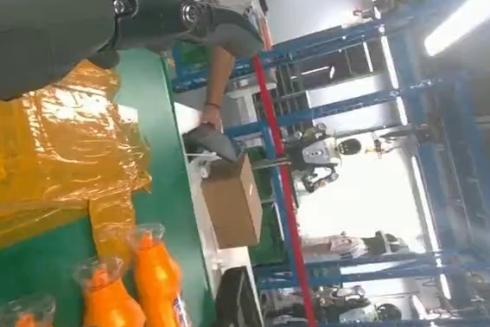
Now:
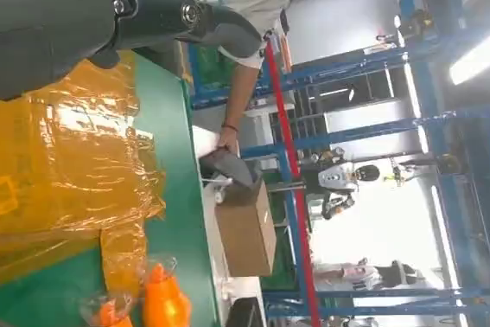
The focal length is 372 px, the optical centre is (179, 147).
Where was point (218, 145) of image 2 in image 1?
[201, 122]
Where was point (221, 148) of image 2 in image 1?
[205, 124]
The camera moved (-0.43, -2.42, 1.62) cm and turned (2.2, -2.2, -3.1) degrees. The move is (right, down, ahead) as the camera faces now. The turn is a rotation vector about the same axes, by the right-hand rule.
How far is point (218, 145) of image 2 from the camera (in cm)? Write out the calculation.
Same point in image 1: (201, 122)
Lens distortion: small
With the camera's turn undone = (201, 122) rotated by (-2.2, 2.2, 3.1) degrees = (216, 138)
Shift in y = 138 − 145 = -7 px, too small to triangulate
Depth ≈ 119.6 cm
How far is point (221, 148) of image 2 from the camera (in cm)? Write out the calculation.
Same point in image 1: (205, 124)
Lens distortion: small
With the camera's turn undone = (205, 124) rotated by (-2.2, 2.2, 3.1) degrees = (220, 140)
Shift in y = 140 − 148 = -8 px, too small to triangulate
Depth ≈ 116.5 cm
